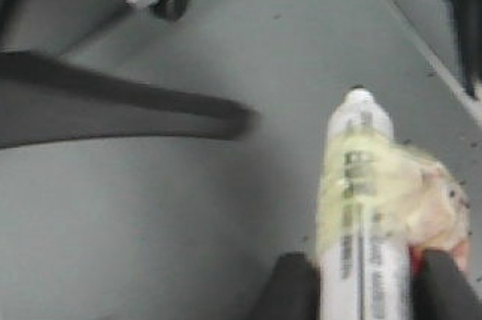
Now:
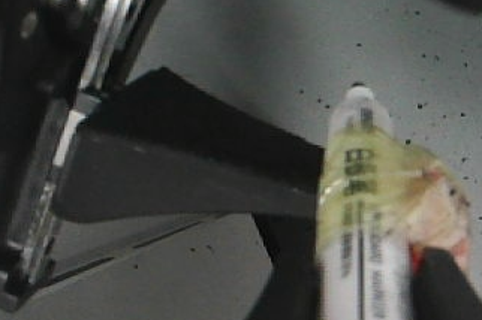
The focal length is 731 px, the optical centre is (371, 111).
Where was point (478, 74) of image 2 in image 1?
[477, 190]
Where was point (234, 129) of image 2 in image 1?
moved
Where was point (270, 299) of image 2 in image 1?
on the gripper
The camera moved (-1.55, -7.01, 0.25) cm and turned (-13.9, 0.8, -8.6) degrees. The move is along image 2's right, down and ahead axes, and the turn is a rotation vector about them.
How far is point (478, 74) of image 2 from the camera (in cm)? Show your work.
In image 1: (477, 190)
Lens distortion: small
Without the rotation = (477, 190) rotated by (13.9, -0.8, 8.6) degrees = (467, 27)
Parallax in y = 27 - 74 = -47 px
Pixels from centre = 27 - 111 = -84 px
Depth = (focal length * move down - pixels from centre * move ahead) / parallax = (731 * (-7.01) - (-84) * 0.25) / (-47) = (-5124.31 - (-21)) / (-47) = -5103.31 / (-47) = 108.6 cm
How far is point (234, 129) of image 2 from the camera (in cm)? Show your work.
In image 1: it moved, so can't triangulate
Estimated depth: about 15.4 cm
